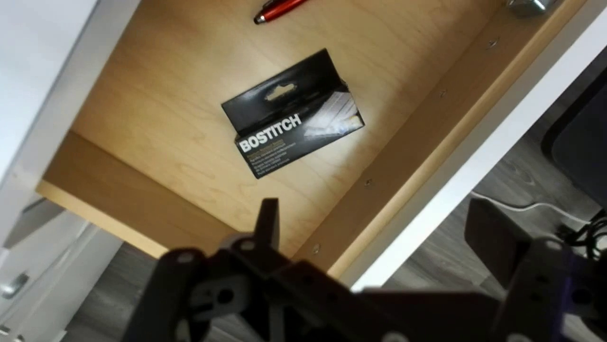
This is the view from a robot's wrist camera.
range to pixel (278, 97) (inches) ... 12.7
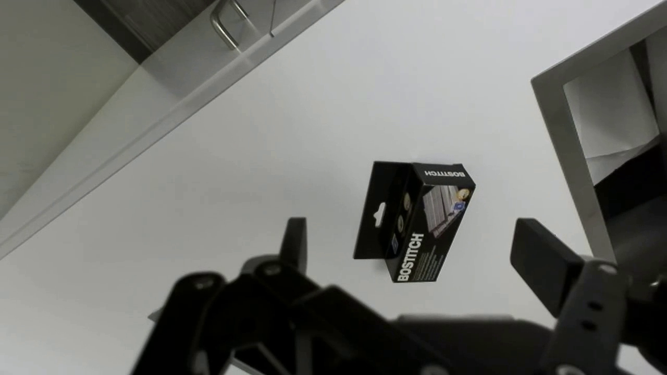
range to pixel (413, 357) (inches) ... 2.9
